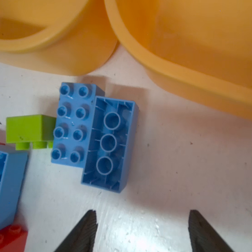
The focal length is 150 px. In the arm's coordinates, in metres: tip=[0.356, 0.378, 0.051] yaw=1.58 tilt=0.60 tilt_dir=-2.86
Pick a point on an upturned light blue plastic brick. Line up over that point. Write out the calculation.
Upturned light blue plastic brick: pixel (108, 144)
Where the gripper would land: (146, 199)
Gap right in the image ≈ -0.027 m
Gap up in the image ≈ 0.043 m
Image right, in the arm's axes = (cos(yaw), sin(yaw)) = (cos(1.58), sin(1.58)) = (-0.009, 1.000)
Image up, in the arm's axes = (-sin(yaw), cos(yaw)) = (-1.000, -0.009)
Move = gap right × image right + gap up × image up = -0.027 × (-0.009, 1.000) + 0.043 × (-1.000, -0.009) = (-0.043, -0.027) m
New position = tip + move = (0.356, 0.378) + (-0.043, -0.027) = (0.313, 0.351) m
Distance to move = √((-0.043)² + (-0.027)²) = 0.051 m
Lined up to begin with (within 0.02 m)? 0.051 ≥ 0.02, so no
